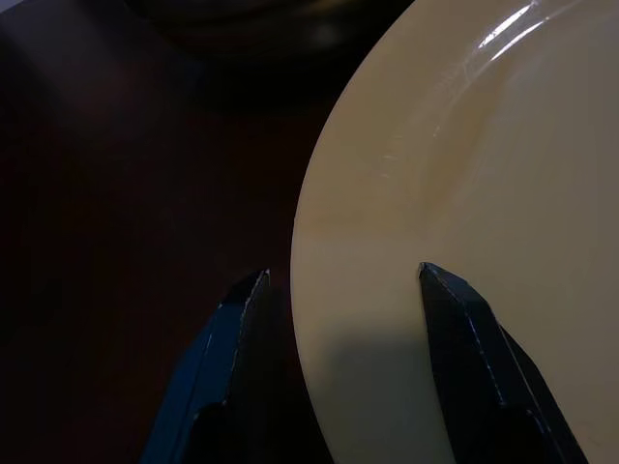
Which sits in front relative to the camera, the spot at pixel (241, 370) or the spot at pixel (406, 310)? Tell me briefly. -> Looks like the spot at pixel (241, 370).
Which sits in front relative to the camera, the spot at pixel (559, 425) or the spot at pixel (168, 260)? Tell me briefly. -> Looks like the spot at pixel (559, 425).
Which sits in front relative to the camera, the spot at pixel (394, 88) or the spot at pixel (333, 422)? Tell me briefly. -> Looks like the spot at pixel (333, 422).
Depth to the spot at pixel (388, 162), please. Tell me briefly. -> 4.7 in, roughly.
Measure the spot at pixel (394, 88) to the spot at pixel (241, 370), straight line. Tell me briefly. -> Around 3.7 in.
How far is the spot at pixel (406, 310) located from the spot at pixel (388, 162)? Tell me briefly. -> About 1.8 in, straight-line.
